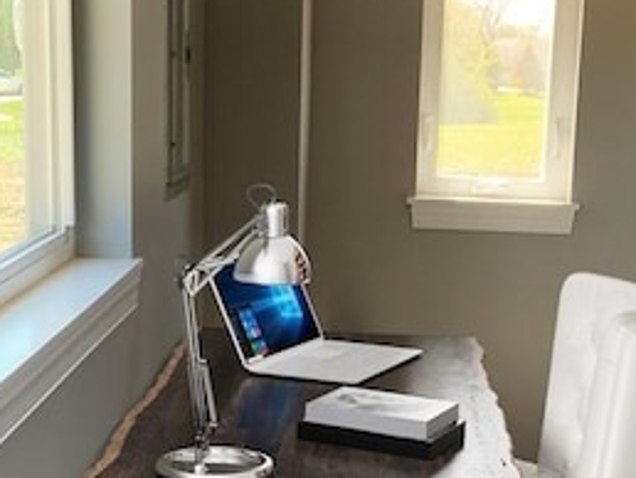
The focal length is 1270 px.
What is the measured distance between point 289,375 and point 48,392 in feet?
2.63

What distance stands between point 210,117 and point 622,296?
1.38m

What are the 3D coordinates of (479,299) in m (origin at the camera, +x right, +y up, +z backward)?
(0.52, -0.19, -4.01)

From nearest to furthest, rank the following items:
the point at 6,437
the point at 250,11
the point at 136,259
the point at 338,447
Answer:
the point at 6,437
the point at 338,447
the point at 136,259
the point at 250,11

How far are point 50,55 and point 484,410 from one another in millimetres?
1053

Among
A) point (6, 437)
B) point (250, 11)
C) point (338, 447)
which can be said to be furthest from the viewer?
point (250, 11)

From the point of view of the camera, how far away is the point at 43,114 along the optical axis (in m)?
2.43

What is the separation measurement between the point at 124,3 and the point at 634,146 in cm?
199

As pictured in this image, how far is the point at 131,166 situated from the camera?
99.1 inches

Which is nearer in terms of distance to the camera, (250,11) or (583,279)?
(583,279)

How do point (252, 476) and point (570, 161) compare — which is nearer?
point (252, 476)

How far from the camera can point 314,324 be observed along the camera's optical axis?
2966mm

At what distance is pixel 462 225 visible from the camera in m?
3.96

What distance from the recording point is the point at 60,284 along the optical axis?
2261mm

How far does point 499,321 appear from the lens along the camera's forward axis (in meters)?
4.02

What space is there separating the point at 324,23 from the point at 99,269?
5.63 feet

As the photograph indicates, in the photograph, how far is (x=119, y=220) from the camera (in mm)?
2529

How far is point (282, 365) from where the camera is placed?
268cm

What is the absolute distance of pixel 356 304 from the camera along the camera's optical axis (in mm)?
4037

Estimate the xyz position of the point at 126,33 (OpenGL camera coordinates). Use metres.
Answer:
(-0.36, 0.39, -2.47)

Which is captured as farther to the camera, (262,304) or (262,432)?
(262,304)

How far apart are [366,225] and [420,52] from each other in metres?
0.56

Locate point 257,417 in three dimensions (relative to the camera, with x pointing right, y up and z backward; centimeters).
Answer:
(-11, -33, -232)
